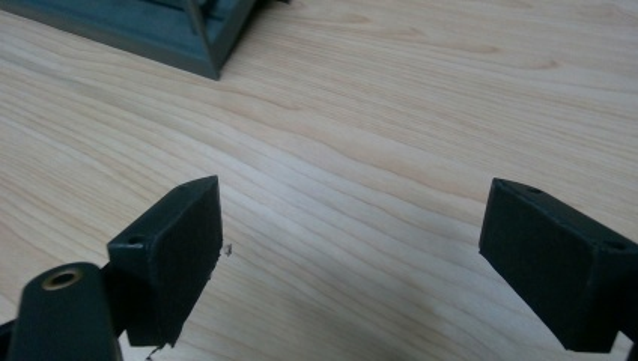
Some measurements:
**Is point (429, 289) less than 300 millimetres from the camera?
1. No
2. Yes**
2.

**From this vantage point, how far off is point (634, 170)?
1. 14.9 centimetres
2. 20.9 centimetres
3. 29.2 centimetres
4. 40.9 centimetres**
1.

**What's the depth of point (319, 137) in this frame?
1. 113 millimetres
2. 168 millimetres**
2.

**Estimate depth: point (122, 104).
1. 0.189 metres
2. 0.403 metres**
1.

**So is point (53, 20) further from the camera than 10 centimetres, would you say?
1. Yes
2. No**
1.

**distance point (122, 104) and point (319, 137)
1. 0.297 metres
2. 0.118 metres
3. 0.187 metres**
2.

